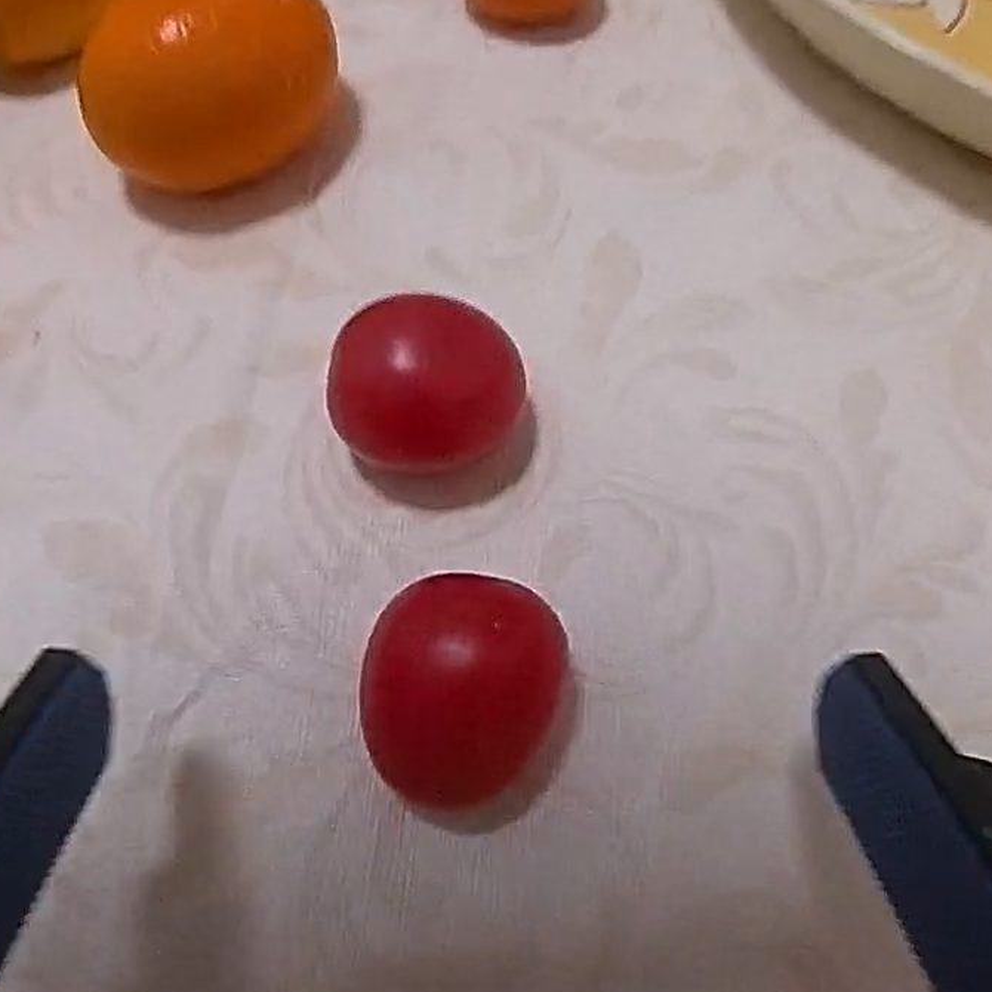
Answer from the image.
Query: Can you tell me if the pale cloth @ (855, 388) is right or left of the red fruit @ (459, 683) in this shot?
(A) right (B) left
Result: A
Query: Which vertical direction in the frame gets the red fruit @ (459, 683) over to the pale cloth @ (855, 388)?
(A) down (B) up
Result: B
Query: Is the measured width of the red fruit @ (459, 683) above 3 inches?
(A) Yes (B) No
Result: B
